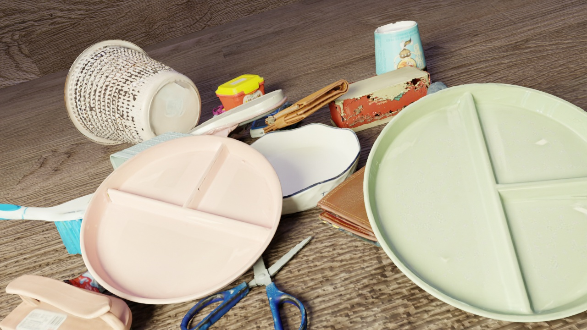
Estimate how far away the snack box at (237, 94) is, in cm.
89.1
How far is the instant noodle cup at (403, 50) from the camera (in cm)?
80.5
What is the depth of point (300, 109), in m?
0.671
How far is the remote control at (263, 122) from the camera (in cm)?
83.2
